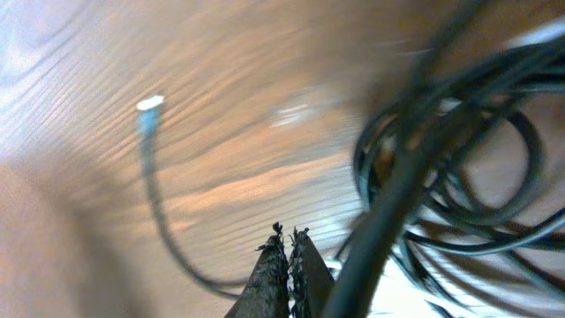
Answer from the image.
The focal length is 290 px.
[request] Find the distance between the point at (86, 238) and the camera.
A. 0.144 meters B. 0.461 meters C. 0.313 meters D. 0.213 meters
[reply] C
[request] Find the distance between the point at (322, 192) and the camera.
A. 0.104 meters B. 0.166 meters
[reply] B
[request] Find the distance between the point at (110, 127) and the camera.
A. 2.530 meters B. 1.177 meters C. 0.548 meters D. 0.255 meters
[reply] D
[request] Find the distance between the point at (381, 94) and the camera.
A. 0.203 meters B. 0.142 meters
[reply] B
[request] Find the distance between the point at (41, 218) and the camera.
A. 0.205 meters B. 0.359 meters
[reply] B
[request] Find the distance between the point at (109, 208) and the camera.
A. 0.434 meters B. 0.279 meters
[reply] B
